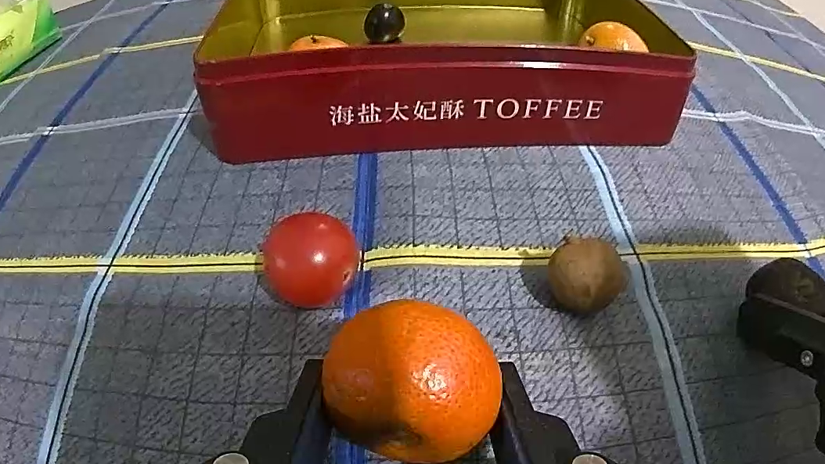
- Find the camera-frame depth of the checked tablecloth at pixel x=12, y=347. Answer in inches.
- That's 5.6 in.
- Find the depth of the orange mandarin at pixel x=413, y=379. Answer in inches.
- That's 3.6 in.
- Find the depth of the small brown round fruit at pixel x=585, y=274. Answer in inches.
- That's 5.7 in.
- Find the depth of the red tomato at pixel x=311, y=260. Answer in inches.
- That's 5.7 in.
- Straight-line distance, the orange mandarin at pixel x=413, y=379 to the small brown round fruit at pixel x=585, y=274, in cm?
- Around 8.0 cm.
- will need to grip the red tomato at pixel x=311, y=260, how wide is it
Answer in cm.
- My estimate is 3.1 cm.
